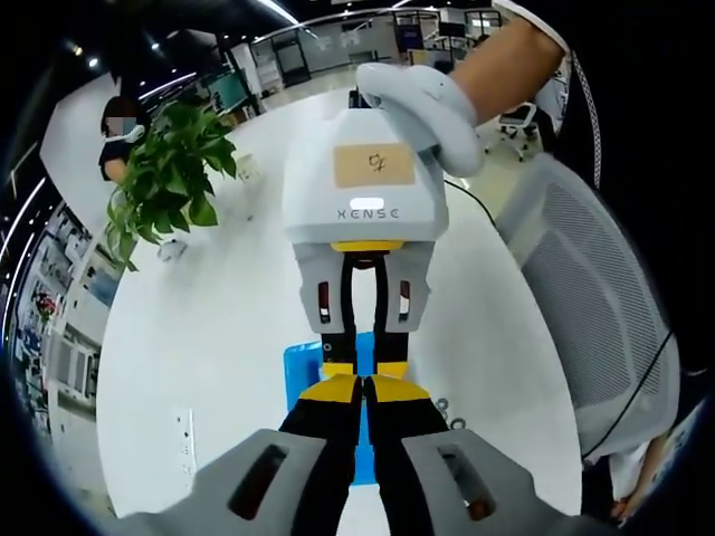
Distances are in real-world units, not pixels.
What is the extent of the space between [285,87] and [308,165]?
6534mm

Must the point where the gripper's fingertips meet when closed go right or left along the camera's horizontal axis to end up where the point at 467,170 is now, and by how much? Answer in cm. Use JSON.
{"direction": "right", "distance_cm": 3.7}

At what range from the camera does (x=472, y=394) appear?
0.23 m

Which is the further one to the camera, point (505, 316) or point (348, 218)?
point (505, 316)

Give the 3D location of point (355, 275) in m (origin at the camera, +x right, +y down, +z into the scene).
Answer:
(-0.010, 0.010, 0.363)

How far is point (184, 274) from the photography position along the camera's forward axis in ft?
1.50

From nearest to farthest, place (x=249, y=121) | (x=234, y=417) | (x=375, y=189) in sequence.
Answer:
1. (x=375, y=189)
2. (x=234, y=417)
3. (x=249, y=121)

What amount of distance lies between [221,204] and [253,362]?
0.50 meters

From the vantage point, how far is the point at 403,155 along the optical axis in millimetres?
68

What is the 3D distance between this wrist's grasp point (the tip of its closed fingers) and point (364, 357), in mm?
176

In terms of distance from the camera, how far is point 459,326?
28.6 centimetres

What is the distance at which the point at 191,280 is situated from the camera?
1.442ft

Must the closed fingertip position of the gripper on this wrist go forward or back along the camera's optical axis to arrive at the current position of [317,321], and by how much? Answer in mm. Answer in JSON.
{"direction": "forward", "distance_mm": 31}

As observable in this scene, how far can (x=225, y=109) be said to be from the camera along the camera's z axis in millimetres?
1080

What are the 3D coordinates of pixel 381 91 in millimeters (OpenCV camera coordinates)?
(7, -64, 68)

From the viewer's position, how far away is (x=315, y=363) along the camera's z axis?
0.949 ft

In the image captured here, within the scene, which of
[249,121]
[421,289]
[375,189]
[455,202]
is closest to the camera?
[375,189]

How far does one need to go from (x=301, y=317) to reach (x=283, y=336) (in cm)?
4.0

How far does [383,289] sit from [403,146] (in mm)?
96

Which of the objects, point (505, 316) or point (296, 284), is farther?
point (296, 284)

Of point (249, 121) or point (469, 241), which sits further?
point (249, 121)

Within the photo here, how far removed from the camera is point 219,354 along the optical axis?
0.32m

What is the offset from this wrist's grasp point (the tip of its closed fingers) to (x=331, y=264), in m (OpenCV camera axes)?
(-0.022, -0.061, 0.024)

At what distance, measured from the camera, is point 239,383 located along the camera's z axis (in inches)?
11.45

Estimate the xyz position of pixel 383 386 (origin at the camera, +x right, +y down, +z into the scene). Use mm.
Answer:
(10, 53, 97)

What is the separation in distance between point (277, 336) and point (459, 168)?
33.0 centimetres

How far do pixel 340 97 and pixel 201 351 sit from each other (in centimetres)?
128.1
